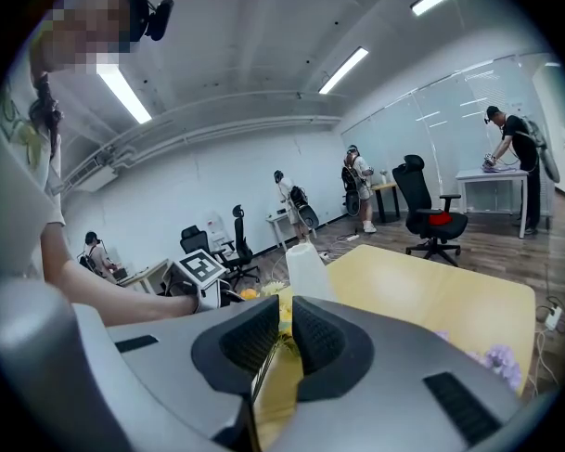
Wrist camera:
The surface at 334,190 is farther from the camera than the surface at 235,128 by 140 cm.
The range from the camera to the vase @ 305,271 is 19 cm.
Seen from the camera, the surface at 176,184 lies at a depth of 257 cm.
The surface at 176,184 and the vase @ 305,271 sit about 347 cm from each other.
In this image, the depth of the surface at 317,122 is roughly 330 cm.
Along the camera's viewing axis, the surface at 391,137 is 238 cm out.
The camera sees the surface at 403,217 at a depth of 244 cm.
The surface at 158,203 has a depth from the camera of 245 cm.
